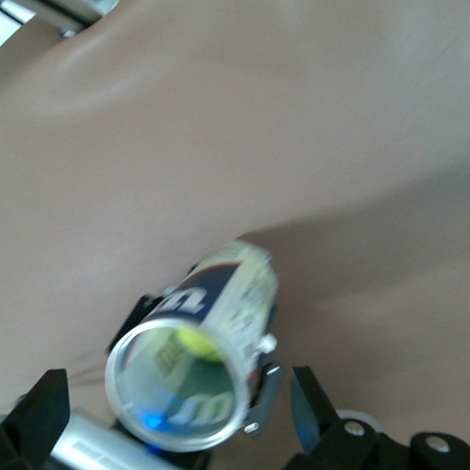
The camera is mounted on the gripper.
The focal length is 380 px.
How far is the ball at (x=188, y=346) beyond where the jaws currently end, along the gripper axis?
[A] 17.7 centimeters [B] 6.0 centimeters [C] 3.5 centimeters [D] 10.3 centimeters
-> [D]
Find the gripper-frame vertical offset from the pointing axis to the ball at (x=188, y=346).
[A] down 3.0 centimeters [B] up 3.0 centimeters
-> [A]
